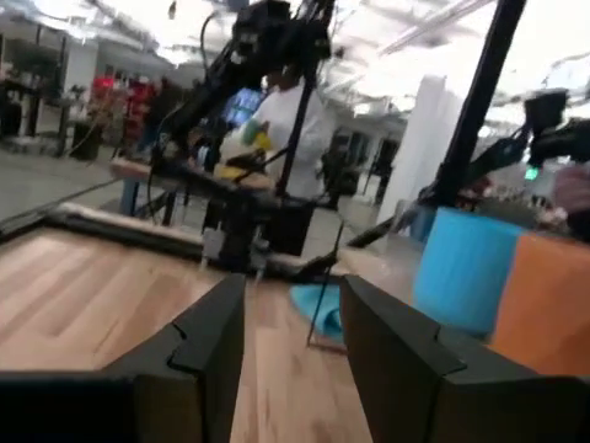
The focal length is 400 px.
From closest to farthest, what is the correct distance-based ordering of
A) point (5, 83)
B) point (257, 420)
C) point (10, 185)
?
point (257, 420) < point (10, 185) < point (5, 83)

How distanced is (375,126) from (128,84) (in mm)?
3452

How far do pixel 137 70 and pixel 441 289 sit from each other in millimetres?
5967

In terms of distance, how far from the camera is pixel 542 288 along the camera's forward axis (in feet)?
0.797

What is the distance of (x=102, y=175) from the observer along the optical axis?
4958 mm

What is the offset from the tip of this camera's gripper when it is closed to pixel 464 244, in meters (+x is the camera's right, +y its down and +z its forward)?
(0.133, -0.002, 0.219)

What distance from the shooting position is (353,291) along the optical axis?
0.095m

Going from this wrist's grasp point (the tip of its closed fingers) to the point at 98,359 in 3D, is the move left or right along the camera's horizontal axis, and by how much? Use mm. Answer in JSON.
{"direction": "left", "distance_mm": 208}

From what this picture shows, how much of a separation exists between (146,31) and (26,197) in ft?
10.079

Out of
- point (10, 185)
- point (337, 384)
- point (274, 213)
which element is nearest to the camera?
point (337, 384)

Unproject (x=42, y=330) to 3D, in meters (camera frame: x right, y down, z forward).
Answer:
(-0.281, 0.121, 0.417)

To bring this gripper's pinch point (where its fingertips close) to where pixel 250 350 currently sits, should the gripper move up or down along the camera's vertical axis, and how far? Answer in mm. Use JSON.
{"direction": "down", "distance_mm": 147}

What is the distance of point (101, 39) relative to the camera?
205.19 inches

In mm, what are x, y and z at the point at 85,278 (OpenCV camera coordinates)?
(-308, 84, 559)

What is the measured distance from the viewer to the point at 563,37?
421.4cm

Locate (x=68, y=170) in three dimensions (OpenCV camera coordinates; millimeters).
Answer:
(-2848, -640, 4762)

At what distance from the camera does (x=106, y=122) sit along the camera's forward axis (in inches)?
216.09

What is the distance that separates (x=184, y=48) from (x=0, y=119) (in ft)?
8.588

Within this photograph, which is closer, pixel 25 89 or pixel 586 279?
pixel 586 279

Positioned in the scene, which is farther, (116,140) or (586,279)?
(116,140)

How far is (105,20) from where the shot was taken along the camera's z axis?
5.115 meters

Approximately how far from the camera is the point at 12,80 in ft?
16.012

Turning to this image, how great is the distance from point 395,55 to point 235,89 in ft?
16.575

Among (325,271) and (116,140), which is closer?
(325,271)

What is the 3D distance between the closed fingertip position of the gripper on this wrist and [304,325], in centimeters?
53.5

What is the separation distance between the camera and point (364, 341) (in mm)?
88

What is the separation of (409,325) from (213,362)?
38mm
